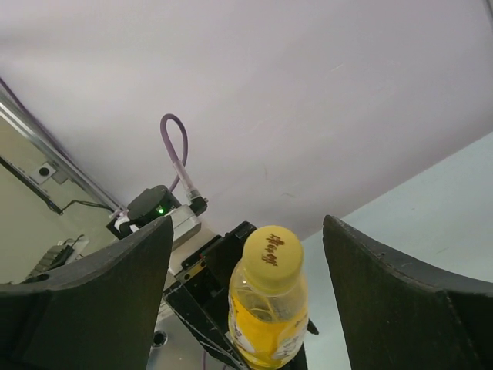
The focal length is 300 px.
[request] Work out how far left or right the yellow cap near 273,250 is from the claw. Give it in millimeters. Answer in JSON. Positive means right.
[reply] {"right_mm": 13}
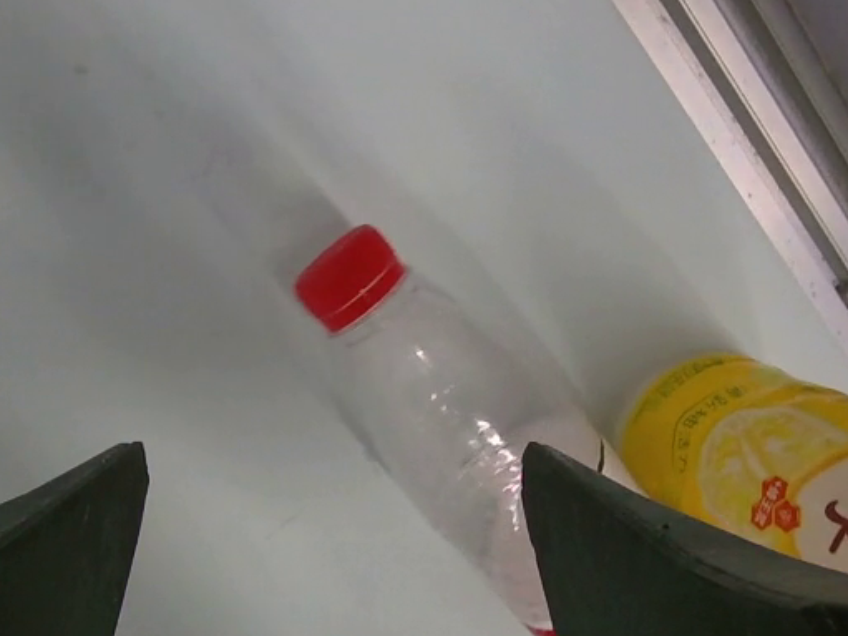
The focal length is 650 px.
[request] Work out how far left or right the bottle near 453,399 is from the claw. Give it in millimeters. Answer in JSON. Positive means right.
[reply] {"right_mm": 43}
